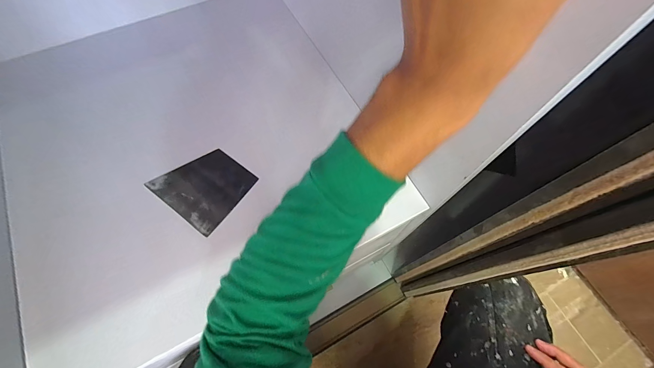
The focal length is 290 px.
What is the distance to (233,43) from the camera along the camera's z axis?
1.607 ft

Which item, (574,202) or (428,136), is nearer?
(428,136)

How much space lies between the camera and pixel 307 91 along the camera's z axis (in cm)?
46.3

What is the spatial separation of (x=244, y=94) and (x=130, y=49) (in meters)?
0.220

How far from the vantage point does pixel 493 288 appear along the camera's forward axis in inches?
18.97

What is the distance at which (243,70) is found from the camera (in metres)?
0.472

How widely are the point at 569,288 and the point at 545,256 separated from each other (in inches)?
31.82

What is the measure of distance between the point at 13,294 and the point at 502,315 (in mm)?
646

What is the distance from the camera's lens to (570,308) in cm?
83.3

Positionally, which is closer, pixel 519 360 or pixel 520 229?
pixel 520 229

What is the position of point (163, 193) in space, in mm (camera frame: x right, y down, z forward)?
(-212, 13, 382)

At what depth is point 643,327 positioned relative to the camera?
0.748 meters

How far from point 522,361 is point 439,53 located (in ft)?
1.625

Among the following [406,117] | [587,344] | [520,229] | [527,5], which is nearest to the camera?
[527,5]

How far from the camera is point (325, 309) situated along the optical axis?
0.718 m

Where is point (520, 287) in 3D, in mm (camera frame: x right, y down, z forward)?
(317, 169, 480)

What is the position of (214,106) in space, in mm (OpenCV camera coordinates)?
(-173, -119, 449)

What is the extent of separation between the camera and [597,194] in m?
0.199

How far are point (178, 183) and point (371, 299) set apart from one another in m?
0.547

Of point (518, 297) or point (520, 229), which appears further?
point (518, 297)

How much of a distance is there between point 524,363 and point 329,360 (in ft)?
1.587

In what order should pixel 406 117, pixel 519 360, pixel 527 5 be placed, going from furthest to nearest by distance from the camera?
pixel 519 360 > pixel 406 117 > pixel 527 5

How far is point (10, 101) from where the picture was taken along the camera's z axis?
0.429 meters
